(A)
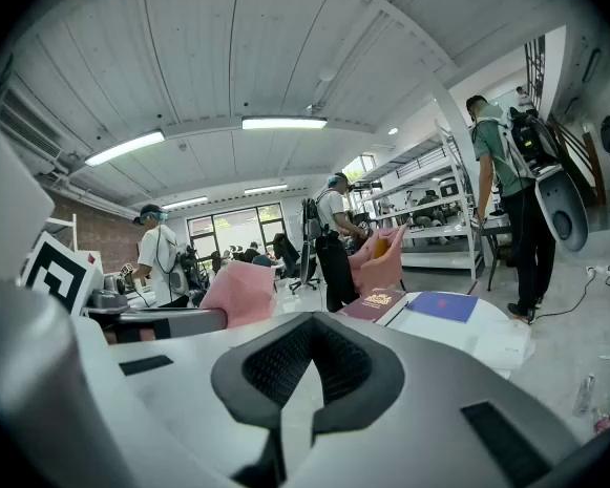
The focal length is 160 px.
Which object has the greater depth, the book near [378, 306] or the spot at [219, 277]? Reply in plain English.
The farther one is the book near [378, 306].

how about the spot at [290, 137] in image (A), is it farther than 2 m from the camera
yes

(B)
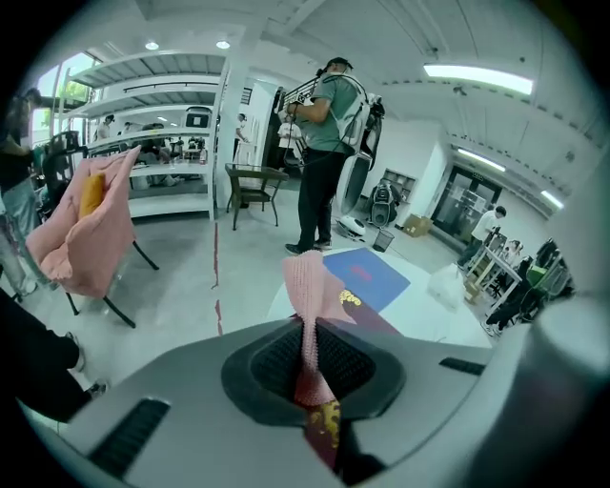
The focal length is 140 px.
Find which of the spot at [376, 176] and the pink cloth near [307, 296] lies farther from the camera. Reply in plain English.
The spot at [376, 176] is further.

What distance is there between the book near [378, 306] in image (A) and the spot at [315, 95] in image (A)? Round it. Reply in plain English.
2.6 m

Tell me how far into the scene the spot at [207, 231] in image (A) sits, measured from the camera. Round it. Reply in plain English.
I'd estimate 4.6 m.

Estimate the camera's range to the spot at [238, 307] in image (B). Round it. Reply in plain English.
0.8 m from the camera.

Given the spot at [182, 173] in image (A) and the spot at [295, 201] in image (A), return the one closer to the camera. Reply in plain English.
the spot at [182, 173] in image (A)

